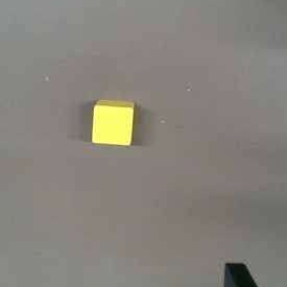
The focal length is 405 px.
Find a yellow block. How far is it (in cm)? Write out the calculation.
Pixel: (114, 122)
Opposite edges: (92, 121), (134, 124)
Apparent span = √((134 − 92)² + (124 − 121)²) = 42 px
Real span ≈ 5.3 cm
Distance from the camera = focal length × real span / apparent span = 405 × 5.3 / 42 = 51.1 cm
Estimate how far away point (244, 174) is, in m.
0.574
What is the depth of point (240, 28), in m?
0.529
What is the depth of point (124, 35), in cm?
53.5
